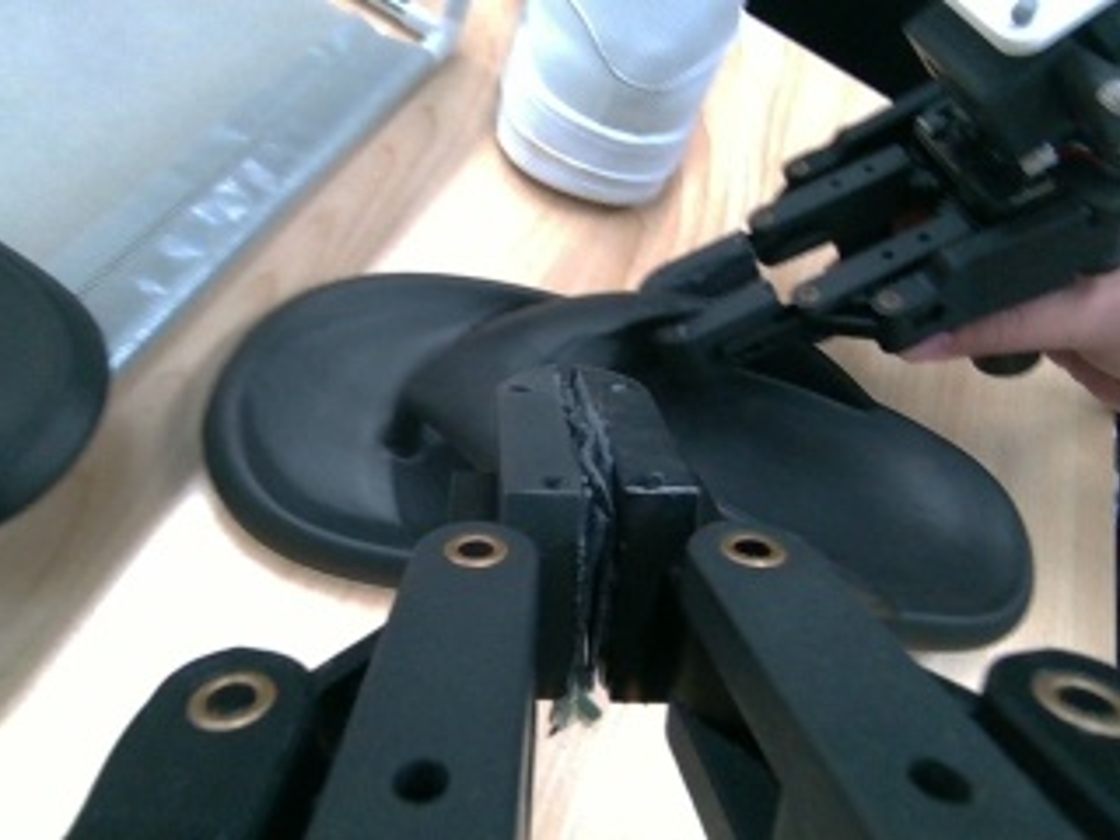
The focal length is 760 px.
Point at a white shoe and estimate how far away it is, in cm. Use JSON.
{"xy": [617, 61], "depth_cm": 27.2}
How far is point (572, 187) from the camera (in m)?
0.315
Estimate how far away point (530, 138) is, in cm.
30.7
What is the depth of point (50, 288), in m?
0.205
